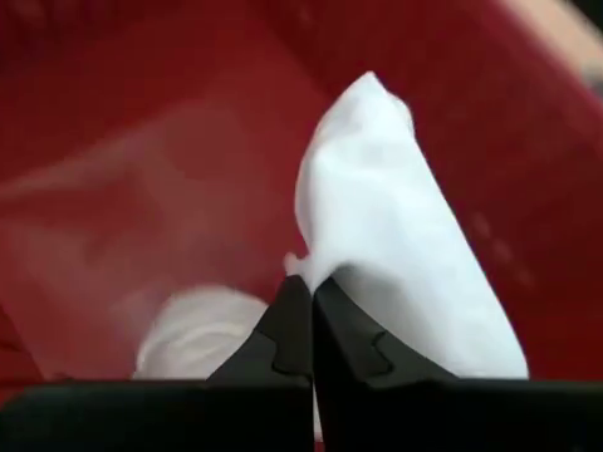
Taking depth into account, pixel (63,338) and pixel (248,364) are 30.2 cm apart.
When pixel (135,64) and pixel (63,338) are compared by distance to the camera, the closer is pixel (63,338).
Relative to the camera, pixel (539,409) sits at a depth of 3.6 cm.
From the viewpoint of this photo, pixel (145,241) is 34.4 cm away.
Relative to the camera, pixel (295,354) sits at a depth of 6.5 cm.
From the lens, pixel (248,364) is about 6.1 cm away.
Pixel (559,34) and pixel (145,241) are 69.2 cm apart.
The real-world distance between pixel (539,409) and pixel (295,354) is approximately 3.6 cm.
